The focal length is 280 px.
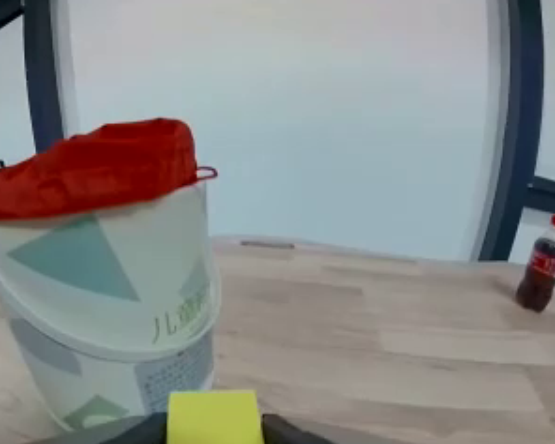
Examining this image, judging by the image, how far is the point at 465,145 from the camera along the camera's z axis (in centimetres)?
88.0

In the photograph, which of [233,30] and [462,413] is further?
[233,30]

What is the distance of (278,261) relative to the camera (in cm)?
55.0

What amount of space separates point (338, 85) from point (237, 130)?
13.71 inches

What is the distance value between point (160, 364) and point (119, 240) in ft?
0.31

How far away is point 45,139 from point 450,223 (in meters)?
1.55

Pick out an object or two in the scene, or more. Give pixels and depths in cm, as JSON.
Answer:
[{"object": "bucket", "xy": [104, 280], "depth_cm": 12.9}, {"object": "yellow block", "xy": [218, 443], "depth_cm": 8.4}]

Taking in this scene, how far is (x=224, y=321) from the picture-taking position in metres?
0.35

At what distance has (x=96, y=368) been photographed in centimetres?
13.5

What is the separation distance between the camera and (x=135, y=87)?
92.9 centimetres

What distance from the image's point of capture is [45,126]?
2.947ft

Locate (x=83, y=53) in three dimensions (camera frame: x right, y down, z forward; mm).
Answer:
(-716, -709, 905)

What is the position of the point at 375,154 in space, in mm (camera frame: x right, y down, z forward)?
(314, -217, 919)

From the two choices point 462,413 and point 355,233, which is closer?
point 462,413

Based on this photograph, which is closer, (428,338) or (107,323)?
(107,323)

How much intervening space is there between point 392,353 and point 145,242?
0.30 metres

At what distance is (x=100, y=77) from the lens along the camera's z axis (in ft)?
3.05

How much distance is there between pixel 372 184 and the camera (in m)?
0.94
